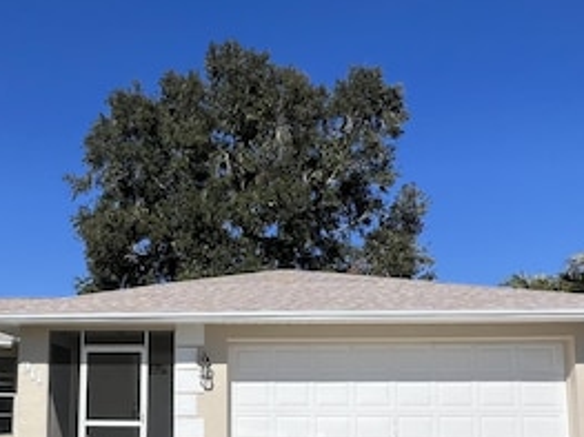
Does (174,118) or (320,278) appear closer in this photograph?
(320,278)

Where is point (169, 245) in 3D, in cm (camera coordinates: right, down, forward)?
(-349, 77, 2647)

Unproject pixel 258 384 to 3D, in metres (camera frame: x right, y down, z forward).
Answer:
(-0.51, 2.45, 13.84)

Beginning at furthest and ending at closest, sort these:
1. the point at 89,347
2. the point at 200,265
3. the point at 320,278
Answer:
the point at 200,265
the point at 320,278
the point at 89,347

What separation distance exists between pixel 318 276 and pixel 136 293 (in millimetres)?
4301

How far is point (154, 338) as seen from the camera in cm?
1390

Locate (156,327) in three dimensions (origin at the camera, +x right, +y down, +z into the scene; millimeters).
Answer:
(-2007, 1617, 13710)

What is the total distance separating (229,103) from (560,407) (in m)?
16.0

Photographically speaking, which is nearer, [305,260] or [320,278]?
[320,278]

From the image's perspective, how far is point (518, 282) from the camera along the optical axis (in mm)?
26727

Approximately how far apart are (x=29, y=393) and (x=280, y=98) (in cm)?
1606

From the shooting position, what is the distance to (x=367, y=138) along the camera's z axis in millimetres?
28086

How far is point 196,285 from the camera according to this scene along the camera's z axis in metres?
16.5

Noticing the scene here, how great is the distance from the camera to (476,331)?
46.1 feet

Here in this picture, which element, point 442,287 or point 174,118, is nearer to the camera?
point 442,287

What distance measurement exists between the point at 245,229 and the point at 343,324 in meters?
12.7

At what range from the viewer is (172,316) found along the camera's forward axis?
42.8 ft

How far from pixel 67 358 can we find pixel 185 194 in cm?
1300

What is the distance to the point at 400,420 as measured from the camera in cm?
1388

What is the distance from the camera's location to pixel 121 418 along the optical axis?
13711 millimetres

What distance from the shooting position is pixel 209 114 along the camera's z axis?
27.5m

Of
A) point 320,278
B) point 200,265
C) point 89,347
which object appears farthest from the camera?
point 200,265

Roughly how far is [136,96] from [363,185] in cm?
721
